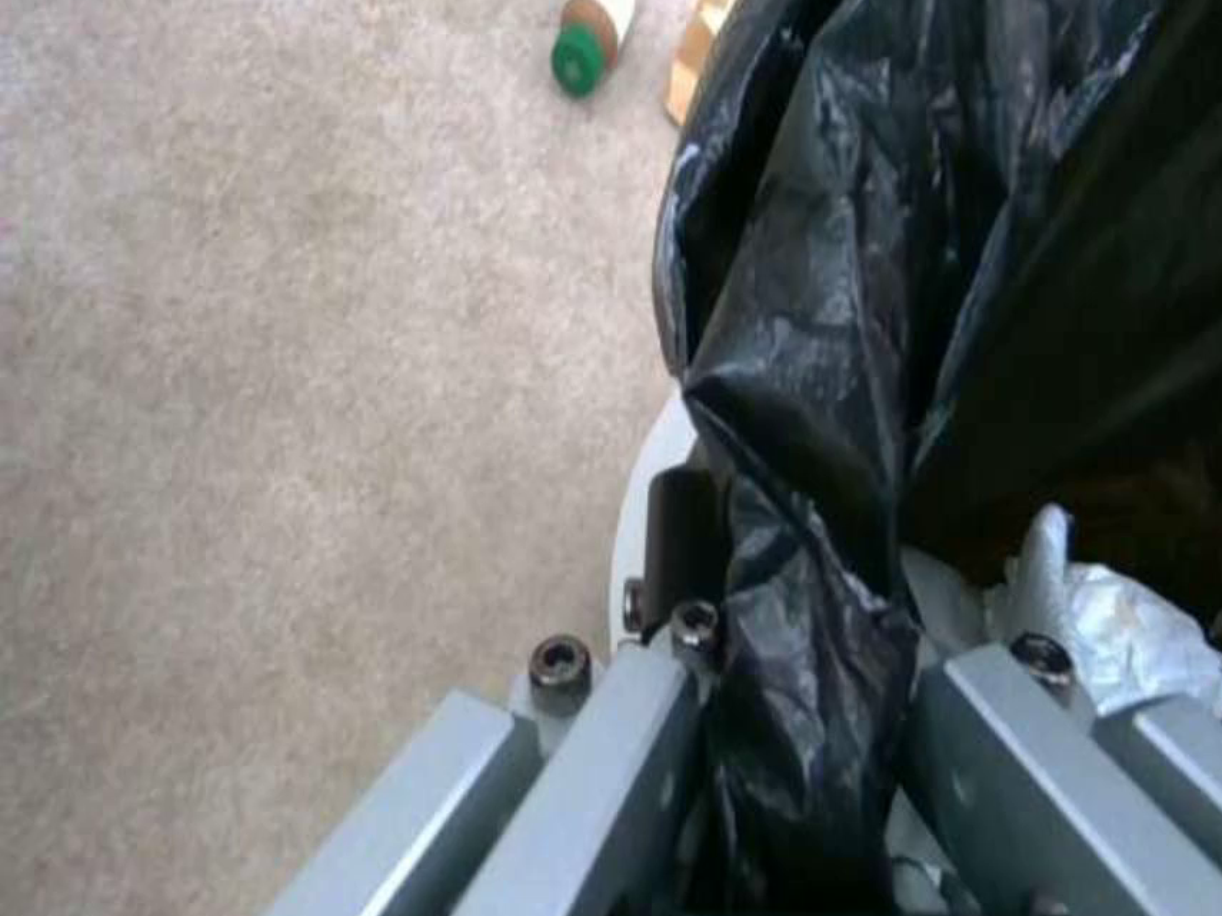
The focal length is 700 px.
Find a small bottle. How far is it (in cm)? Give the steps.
Pixel: (598, 12)
Opposite edges: (562, 11), (627, 32)
Span in the image = sqrt((627 - 562)^2 + (32 - 11)^2) = 68 px
Physical span ≈ 5.4 cm
Depth = focal length * physical span / span in the image = 700 * 5.4 / 68 = 55.6 cm
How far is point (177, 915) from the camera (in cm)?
32.3
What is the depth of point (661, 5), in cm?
67.8
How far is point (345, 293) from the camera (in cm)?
45.1
